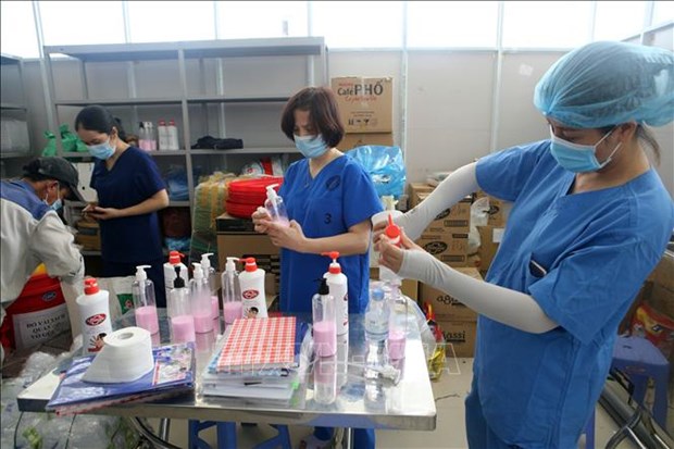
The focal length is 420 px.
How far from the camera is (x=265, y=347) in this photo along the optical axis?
1.07 meters

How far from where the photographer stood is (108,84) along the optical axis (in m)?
3.70

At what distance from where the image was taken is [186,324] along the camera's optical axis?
1264 mm

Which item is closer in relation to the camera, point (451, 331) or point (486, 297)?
point (486, 297)

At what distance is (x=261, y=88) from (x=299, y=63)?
0.39 metres

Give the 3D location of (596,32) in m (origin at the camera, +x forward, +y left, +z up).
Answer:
(3.51, -2.16, 1.60)

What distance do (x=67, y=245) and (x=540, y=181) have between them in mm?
1283

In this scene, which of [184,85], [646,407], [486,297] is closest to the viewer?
[486,297]

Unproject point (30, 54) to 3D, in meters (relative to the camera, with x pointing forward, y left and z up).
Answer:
(3.68, 2.67, 1.48)

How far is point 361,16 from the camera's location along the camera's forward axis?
11.7ft

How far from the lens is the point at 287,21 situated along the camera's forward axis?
11.7 feet

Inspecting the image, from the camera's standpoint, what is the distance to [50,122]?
3.73 m

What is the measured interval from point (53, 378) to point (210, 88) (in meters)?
3.02

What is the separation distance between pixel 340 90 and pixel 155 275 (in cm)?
175

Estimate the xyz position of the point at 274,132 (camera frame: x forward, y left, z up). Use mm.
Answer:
(3680, 545, 805)

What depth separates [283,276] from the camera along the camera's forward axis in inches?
66.1

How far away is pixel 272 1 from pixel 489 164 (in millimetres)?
3031

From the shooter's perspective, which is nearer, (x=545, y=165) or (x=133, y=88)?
(x=545, y=165)

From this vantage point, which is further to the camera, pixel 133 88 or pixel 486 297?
pixel 133 88

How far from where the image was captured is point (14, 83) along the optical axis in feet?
12.1

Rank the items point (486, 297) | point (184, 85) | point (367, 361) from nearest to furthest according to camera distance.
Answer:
point (486, 297) → point (367, 361) → point (184, 85)

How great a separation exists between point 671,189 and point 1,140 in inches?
192

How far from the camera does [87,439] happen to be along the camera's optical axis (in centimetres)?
143
